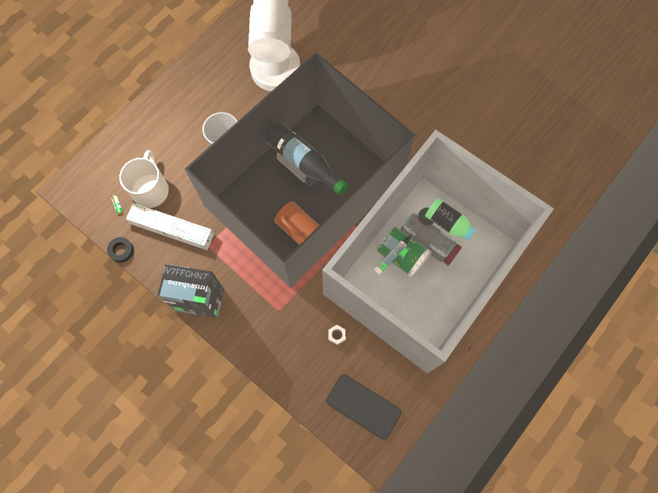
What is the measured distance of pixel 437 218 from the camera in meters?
1.36

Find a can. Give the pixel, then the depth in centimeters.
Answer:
(409,253), 139.9 centimeters

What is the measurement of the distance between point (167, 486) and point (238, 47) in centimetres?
131.7

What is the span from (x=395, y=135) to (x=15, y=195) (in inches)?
58.28

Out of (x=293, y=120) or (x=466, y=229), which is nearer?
(x=466, y=229)

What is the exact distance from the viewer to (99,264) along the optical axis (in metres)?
2.10

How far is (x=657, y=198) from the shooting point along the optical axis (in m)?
1.17

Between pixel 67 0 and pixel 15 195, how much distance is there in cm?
83.1

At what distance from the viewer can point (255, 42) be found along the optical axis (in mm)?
1427

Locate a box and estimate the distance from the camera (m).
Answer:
(170, 226), 1.461 m

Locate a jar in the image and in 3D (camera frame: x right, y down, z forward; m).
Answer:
(432, 239), at (0.239, -0.016, 1.426)

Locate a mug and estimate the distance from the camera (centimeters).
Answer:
(295, 222), 143.1 centimeters

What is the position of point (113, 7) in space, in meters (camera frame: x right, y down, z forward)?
(-0.842, -0.935, 2.409)

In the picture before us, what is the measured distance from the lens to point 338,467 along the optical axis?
6.245 ft

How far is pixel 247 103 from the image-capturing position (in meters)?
1.60

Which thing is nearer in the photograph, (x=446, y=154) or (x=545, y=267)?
(x=446, y=154)

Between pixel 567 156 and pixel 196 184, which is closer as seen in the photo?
pixel 196 184

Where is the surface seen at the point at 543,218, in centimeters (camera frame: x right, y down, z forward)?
(44.4, -5.9, 127.4)

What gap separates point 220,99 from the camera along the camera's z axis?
5.270ft

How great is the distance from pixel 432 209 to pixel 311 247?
0.28 meters

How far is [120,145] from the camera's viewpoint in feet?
5.14
